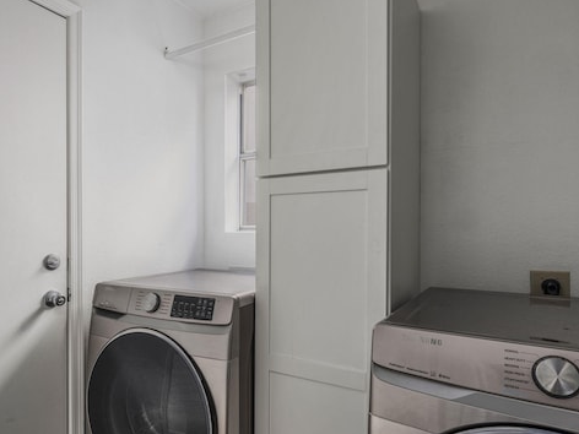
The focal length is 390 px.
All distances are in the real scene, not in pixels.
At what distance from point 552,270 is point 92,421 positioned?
1.82m

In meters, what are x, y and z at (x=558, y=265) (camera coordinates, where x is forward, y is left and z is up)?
(1.40, -0.91, -0.17)

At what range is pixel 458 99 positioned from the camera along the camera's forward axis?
1557 mm

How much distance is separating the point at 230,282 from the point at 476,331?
103cm

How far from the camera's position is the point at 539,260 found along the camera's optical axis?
1.43m

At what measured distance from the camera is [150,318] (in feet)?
4.53

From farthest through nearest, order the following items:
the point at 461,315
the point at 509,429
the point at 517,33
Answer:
the point at 517,33, the point at 461,315, the point at 509,429

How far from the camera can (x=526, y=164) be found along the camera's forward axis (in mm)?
1453

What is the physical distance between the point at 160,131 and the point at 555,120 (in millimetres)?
1702

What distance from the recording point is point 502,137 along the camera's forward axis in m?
1.49

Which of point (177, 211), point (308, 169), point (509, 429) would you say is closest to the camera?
point (509, 429)

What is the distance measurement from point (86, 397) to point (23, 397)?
0.24 m

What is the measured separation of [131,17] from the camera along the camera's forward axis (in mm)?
1866

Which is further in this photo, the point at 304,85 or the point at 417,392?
the point at 304,85

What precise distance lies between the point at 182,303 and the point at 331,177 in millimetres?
679

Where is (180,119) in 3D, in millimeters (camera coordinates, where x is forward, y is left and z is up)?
(2161, 620, 551)

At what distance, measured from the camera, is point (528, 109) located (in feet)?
4.77

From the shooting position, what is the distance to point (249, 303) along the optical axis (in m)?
1.33

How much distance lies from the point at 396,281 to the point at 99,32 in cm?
163

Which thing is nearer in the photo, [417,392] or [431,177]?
[417,392]

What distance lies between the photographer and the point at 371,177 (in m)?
1.16

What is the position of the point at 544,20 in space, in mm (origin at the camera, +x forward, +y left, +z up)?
(1443, -868, 676)

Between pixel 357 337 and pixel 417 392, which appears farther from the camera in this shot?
pixel 357 337
